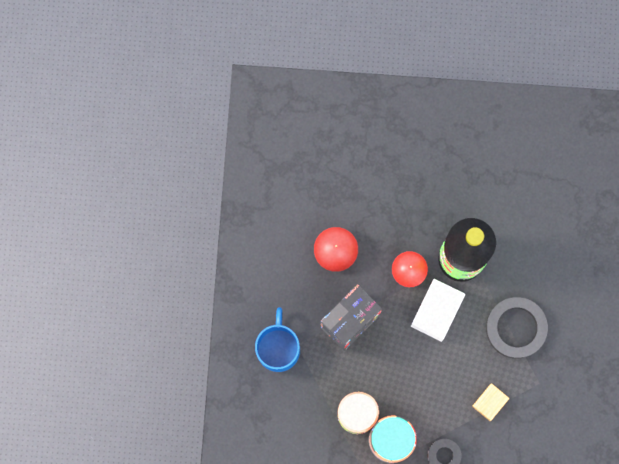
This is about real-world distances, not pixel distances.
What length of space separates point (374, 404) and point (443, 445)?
6.87 inches

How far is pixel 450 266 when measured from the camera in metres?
3.173

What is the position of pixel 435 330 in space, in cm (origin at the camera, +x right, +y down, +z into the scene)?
(23.4, 18.4, 324.0)

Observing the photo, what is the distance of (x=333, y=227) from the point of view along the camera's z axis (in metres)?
3.274

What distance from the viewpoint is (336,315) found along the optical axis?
314.4 cm

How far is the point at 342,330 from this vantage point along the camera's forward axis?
3.140m

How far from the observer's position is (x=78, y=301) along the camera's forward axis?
391.9 centimetres

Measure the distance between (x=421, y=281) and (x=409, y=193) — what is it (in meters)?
0.180

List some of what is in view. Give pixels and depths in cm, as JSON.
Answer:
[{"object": "jar", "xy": [392, 439], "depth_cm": 313.8}]

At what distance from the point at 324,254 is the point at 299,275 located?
92mm

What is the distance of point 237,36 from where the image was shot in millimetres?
4003

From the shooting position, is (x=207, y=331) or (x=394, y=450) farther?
(x=207, y=331)

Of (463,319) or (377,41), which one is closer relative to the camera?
(463,319)

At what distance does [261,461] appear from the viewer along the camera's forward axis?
10.711 ft

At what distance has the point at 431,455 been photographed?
3.244 meters

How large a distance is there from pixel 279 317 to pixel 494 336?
0.407m

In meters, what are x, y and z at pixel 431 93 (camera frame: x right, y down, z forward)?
(0.236, -0.269, 3.362)
